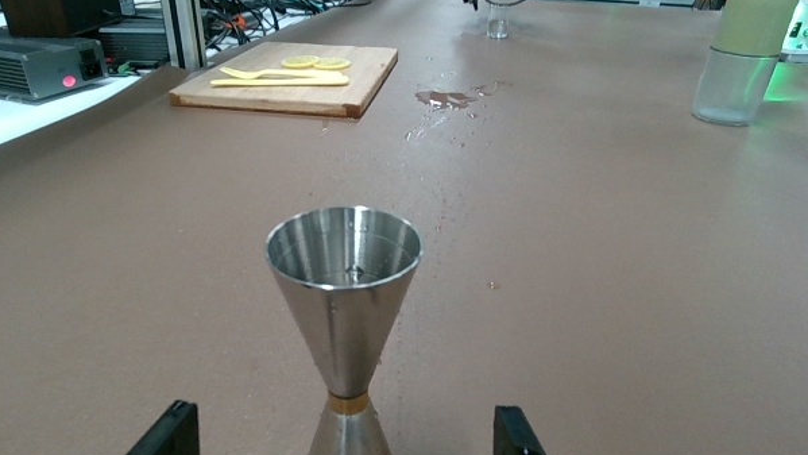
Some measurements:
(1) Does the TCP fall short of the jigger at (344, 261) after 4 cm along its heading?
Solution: No.
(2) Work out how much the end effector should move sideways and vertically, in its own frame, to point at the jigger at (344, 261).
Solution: Left by 0.2 cm, up by 4.7 cm.
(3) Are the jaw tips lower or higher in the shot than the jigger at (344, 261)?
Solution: Lower.
